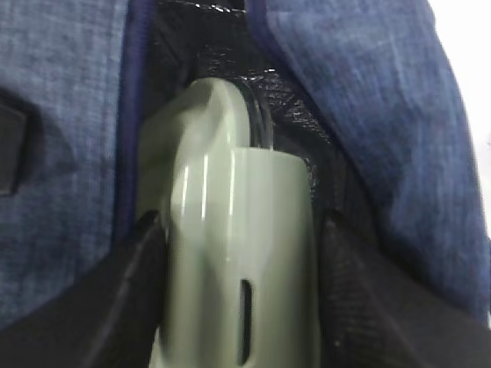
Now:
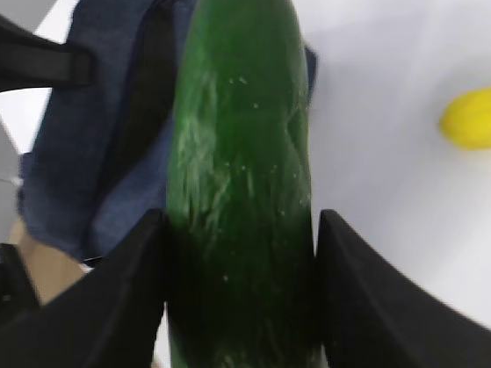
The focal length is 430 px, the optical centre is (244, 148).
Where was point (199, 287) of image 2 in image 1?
moved
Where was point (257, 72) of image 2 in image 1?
moved
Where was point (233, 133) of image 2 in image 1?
moved
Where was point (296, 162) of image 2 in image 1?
moved
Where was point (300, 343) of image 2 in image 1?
moved
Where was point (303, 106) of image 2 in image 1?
moved
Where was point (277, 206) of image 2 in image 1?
moved
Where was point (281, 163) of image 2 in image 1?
moved
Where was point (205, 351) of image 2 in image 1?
moved
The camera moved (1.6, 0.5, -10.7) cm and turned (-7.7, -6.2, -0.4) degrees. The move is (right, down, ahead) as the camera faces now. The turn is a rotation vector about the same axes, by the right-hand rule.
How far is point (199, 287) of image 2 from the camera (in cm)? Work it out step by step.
In image 1: it moved, so can't triangulate
Depth ~ 9.9 cm
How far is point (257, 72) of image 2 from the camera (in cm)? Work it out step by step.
In image 1: it moved, so can't triangulate
Depth ~ 10.3 cm
